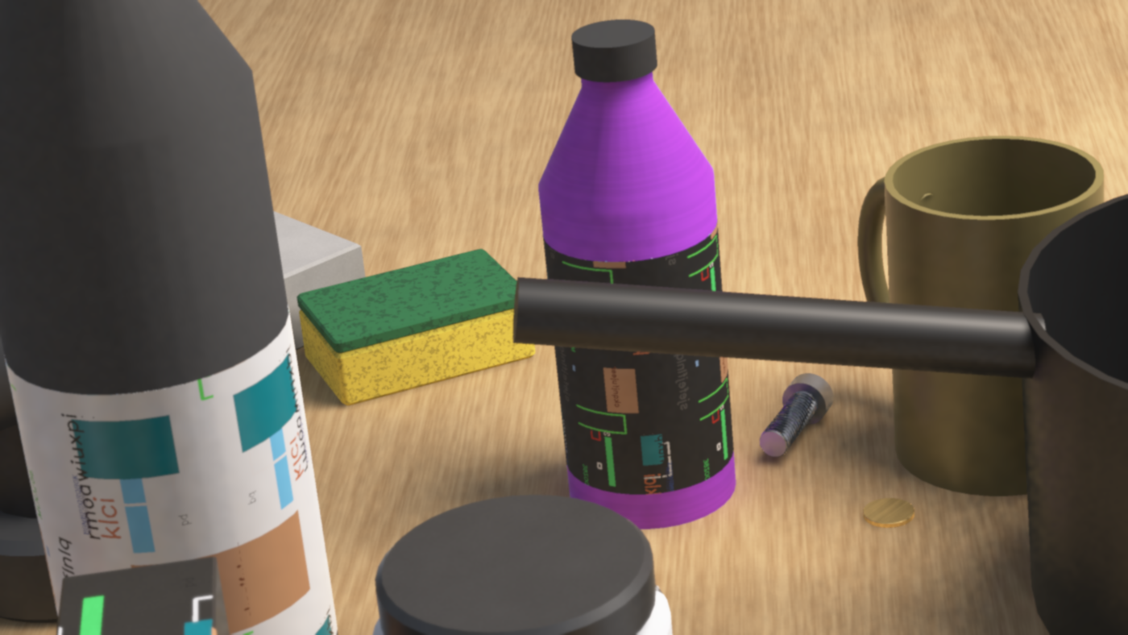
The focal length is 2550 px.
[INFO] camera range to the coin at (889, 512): 94.8cm
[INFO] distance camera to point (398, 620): 63.6cm
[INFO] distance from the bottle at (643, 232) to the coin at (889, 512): 14.5cm
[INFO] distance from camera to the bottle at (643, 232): 90.6cm
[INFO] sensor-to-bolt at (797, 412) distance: 100.2cm
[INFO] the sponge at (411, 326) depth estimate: 106.9cm
